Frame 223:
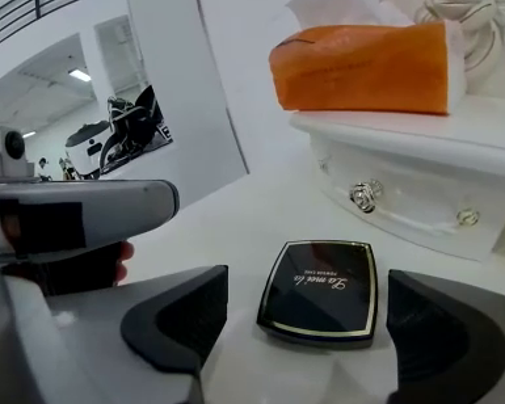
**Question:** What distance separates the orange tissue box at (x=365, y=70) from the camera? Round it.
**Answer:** Approximately 4 inches.

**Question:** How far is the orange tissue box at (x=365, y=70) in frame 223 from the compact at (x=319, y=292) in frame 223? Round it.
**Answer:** Approximately 6 inches.

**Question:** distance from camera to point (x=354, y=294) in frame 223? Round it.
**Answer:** I'd say 4 inches.

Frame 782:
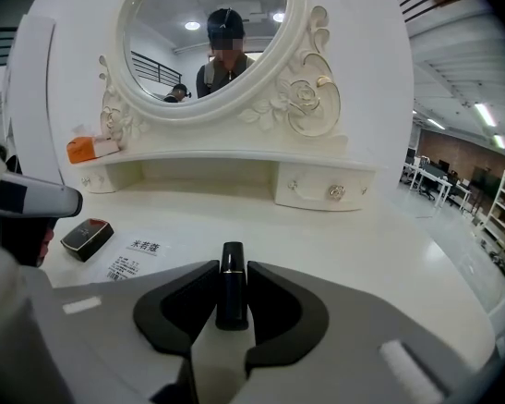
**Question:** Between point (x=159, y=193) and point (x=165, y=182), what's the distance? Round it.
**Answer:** Looks like 2 inches.

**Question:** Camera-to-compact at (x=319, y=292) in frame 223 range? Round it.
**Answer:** That's 4 inches.

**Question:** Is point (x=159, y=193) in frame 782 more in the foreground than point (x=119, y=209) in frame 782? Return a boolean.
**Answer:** False

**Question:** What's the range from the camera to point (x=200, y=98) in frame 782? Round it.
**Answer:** It's roughly 10 inches from the lens.

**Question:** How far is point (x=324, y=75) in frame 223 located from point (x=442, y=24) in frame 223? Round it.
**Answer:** Just about 3 inches.

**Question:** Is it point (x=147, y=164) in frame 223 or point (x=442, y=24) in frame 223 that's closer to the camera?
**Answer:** Closer: point (x=442, y=24) in frame 223

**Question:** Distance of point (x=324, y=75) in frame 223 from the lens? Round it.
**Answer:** Around 5 inches.

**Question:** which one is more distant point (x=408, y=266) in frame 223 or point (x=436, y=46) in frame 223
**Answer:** Probably point (x=408, y=266) in frame 223.

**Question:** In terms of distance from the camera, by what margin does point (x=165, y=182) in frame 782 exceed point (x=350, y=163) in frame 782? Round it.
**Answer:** Point (x=165, y=182) in frame 782 is 5 inches farther back.

